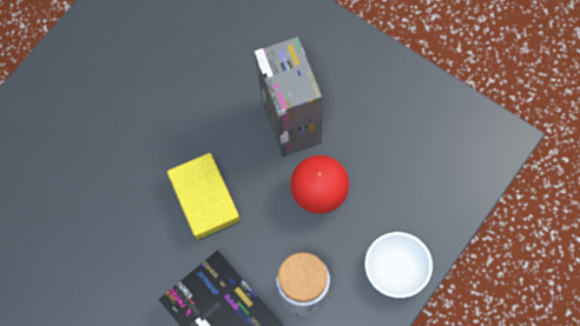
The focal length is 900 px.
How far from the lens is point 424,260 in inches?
48.71

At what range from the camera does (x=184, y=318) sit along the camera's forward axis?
1.203 meters

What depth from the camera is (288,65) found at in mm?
1159

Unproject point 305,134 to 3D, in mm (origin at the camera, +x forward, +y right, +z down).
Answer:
(1255, 22, -39)

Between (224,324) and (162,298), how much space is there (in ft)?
0.304

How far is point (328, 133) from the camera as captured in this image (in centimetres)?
131.9

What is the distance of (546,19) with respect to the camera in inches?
87.65

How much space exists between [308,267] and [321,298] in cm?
4.4

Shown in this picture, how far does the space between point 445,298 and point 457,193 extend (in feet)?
2.580

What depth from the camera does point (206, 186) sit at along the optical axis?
1.263 m

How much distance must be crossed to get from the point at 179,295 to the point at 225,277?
67mm

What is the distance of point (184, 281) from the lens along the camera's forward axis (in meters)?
1.219

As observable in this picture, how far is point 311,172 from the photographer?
1.223 m

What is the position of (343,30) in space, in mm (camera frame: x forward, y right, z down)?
(1371, 81, -202)
